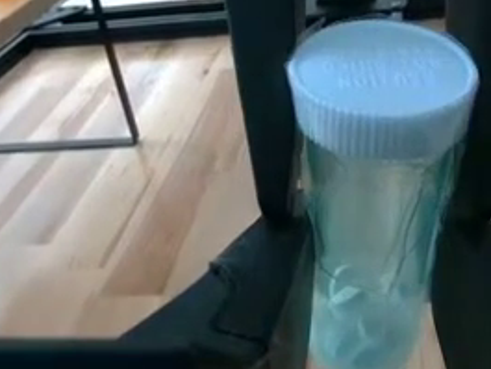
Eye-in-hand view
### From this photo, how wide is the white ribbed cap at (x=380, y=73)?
Approx. 25 mm.

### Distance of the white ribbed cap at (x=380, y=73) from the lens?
Approx. 87 mm.

